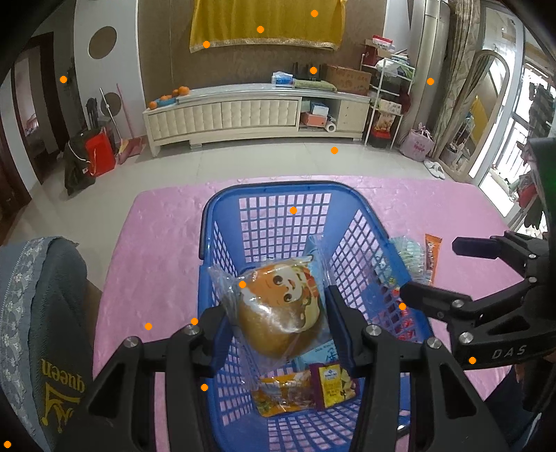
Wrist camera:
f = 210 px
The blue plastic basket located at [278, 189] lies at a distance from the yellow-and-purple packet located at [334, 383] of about 22.4 cm.
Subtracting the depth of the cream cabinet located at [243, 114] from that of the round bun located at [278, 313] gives -119.5 cm.
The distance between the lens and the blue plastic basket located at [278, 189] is 23.7 cm.
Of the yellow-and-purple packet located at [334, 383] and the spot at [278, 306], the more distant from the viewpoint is the yellow-and-purple packet located at [334, 383].
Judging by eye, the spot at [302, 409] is 17.9 cm from the camera.
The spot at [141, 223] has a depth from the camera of 35.8 cm.
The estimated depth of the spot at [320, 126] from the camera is 147.7 cm.
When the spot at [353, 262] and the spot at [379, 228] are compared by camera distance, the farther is the spot at [353, 262].
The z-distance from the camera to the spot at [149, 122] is 112.5 cm.
